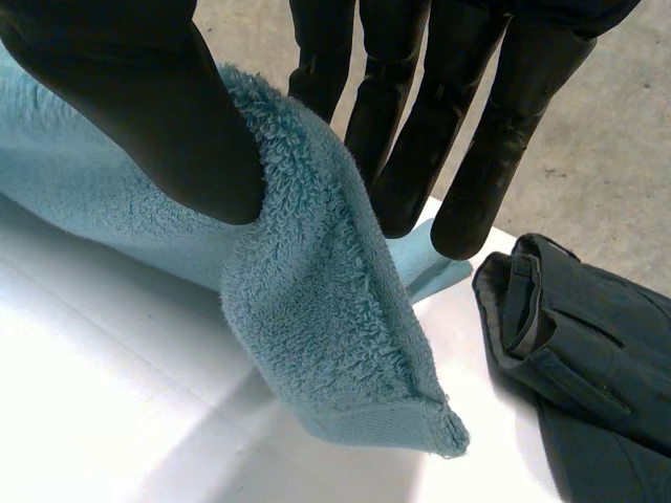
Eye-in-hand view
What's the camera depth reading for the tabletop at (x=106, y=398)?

17.8 centimetres

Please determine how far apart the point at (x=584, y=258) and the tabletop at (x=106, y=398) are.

63.9 centimetres

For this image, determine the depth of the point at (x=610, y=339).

26.0 centimetres

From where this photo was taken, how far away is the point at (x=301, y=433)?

19.7 centimetres

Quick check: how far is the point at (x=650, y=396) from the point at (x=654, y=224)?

44.0 centimetres

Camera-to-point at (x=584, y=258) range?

60.7 centimetres

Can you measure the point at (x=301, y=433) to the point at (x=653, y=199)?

59.1 centimetres

